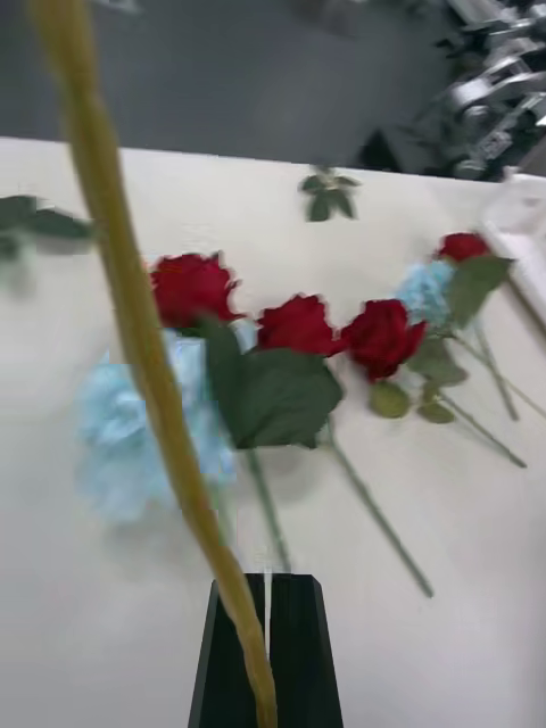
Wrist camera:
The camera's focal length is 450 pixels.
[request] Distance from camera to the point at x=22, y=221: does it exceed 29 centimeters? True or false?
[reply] True.
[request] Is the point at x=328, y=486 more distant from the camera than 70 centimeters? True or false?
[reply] False.
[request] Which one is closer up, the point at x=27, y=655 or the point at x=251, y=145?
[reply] point at x=27, y=655
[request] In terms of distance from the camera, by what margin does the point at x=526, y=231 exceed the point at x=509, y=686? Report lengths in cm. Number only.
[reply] 56.9
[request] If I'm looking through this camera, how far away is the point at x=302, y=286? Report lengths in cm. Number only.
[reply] 54.0
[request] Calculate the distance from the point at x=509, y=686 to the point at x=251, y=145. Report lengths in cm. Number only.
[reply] 213.4
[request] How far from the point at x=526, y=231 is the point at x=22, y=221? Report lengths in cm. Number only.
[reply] 99.6
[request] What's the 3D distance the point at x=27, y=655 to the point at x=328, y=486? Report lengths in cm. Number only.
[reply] 26.0
